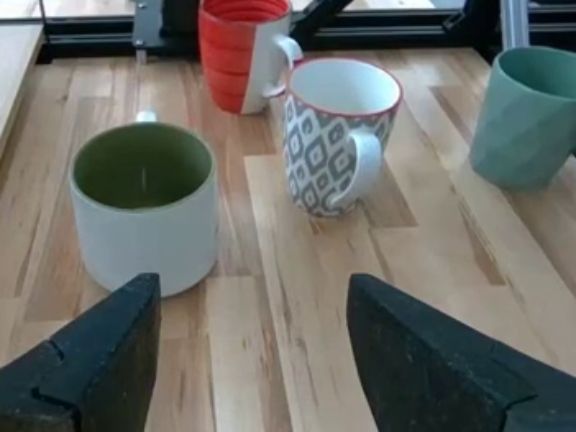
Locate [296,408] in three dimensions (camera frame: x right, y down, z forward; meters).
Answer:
(0.004, 0.114, 0.322)

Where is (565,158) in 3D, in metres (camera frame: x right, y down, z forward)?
(0.230, -0.049, 0.480)

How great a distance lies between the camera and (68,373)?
6.2cm

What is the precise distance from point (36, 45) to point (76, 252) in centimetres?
27.8

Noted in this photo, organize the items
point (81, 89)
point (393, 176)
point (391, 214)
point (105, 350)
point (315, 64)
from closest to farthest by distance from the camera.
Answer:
1. point (105, 350)
2. point (315, 64)
3. point (391, 214)
4. point (393, 176)
5. point (81, 89)

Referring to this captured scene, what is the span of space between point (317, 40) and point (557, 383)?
0.628 metres

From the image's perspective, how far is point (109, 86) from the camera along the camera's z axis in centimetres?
56.3

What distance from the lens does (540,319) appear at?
0.393 m

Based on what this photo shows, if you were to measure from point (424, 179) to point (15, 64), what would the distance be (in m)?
0.408

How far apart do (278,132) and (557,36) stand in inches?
16.11

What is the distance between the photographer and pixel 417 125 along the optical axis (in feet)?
1.828

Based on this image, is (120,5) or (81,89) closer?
(81,89)

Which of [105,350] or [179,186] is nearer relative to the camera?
[105,350]

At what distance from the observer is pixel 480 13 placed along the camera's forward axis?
2.184 ft

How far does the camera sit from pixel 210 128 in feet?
1.707

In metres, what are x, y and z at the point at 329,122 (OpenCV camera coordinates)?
(0.027, -0.065, 0.374)

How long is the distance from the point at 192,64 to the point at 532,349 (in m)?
0.446

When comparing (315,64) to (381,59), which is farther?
(381,59)

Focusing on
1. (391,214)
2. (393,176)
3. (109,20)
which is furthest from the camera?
(109,20)

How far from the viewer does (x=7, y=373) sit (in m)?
0.061

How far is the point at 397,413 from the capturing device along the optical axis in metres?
0.087

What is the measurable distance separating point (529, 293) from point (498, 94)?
6.33 inches

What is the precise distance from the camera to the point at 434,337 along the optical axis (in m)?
0.080
